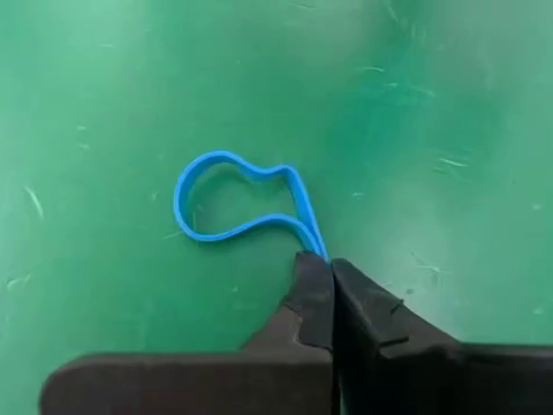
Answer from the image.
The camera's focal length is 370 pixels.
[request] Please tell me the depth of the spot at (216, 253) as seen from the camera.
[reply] ~10.6 centimetres
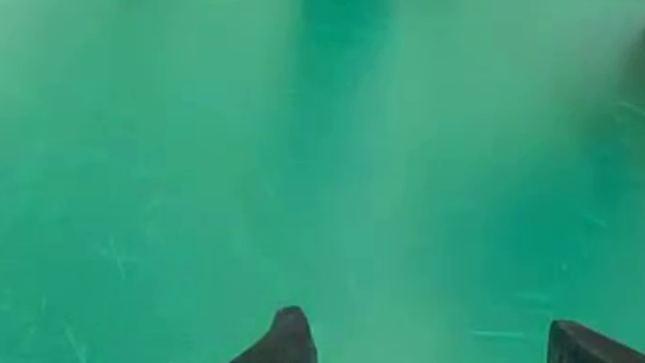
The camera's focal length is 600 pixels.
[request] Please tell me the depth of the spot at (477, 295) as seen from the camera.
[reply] ~24.7 centimetres
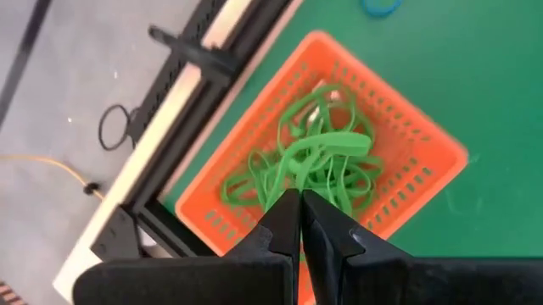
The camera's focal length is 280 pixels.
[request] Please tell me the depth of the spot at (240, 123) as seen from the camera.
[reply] ~17.5 centimetres
